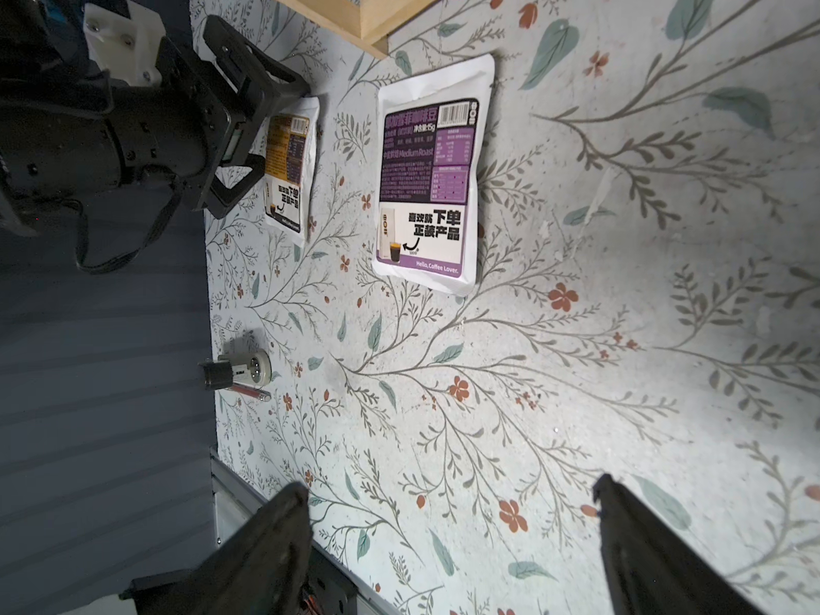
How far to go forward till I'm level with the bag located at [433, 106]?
Close to 178 millimeters.
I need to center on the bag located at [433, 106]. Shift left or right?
Left for the bag located at [433, 106].
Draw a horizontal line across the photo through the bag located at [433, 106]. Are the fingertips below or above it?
The fingertips appear below the bag located at [433, 106] in the photo.
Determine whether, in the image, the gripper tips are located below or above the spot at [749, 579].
The gripper tips appear above the spot at [749, 579] in the image.
